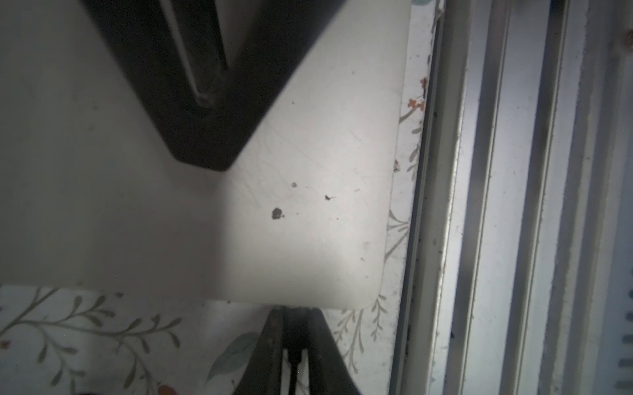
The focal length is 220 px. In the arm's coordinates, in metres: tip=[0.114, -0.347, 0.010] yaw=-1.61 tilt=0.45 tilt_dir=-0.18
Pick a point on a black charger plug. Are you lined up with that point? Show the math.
Black charger plug: pixel (293, 355)
Spot straight below the gripper: (302, 320)
Offset right in the picture ≈ -0.004 m
Offset up in the picture ≈ 0.006 m, ignoring height (the point only appears below the landing spot because of the viewpoint)
Picture right, in the arm's axes = (cos(yaw), sin(yaw)) = (cos(-1.61), sin(-1.61)) = (-0.039, -0.999)
Picture up, in the arm's axes = (-sin(yaw), cos(yaw)) = (0.999, -0.039)
Move = offset right × picture right + offset up × picture up = -0.004 × (-0.039, -0.999) + 0.006 × (0.999, -0.039) = (0.006, 0.004) m
New position = tip + move = (0.114, -0.347) + (0.006, 0.004) = (0.120, -0.343) m
Length of the move = √(0.006² + 0.004²) = 0.007 m
Lined up (within 0.02 m)? 0.007 < 0.02, so yes
